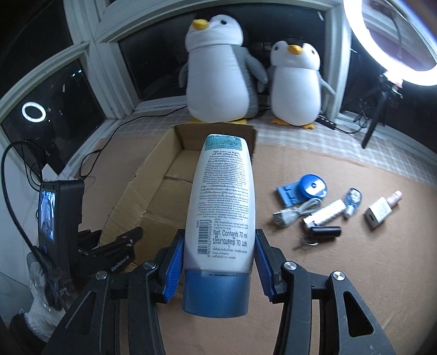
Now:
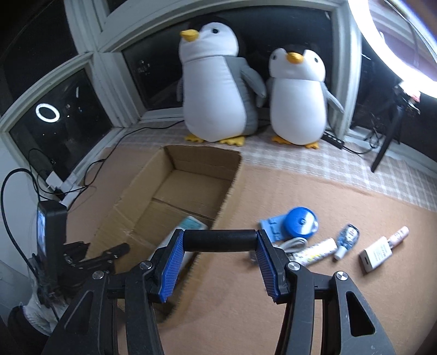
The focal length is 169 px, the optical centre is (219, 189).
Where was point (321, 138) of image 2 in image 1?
[316, 120]
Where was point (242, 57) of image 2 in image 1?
[245, 47]
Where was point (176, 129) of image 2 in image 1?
[176, 116]
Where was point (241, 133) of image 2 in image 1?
[244, 115]
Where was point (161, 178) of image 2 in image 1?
[171, 158]
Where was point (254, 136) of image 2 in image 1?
[255, 119]
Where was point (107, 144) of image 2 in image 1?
[102, 135]
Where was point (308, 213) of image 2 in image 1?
[317, 179]
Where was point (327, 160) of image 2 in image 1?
[323, 138]
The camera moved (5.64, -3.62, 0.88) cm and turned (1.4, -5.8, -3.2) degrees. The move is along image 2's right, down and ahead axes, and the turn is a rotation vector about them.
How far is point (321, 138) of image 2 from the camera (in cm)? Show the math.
Match in image 1: (316, 120)
Lens distortion: too large to triangulate
Estimated depth: about 33.3 cm
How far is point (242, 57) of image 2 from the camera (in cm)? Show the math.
Match in image 1: (245, 47)
Lens distortion: too large to triangulate
Estimated depth: about 26.3 cm
